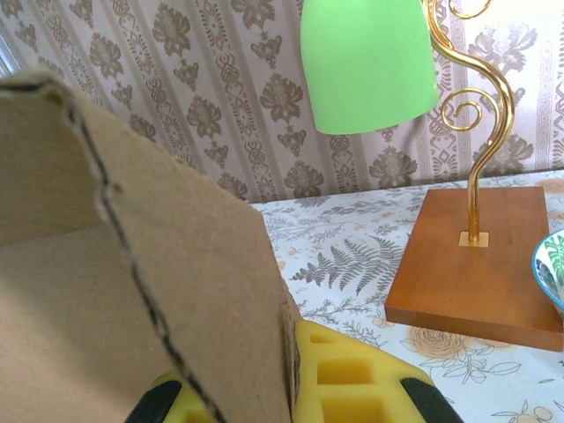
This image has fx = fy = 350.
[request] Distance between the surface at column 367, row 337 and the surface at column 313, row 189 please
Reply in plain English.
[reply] The direct distance between the surface at column 367, row 337 and the surface at column 313, row 189 works out to 317 millimeters.
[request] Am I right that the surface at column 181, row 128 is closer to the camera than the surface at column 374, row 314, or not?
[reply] no
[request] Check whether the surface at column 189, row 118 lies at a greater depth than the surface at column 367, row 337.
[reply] yes
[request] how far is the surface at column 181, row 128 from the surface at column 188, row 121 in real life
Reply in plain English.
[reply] Measured in 3D, the distance from the surface at column 188, row 121 to the surface at column 181, row 128 is 20 millimeters.
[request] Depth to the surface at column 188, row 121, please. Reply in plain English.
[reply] Seen from the camera, the surface at column 188, row 121 lies at a depth of 582 millimeters.
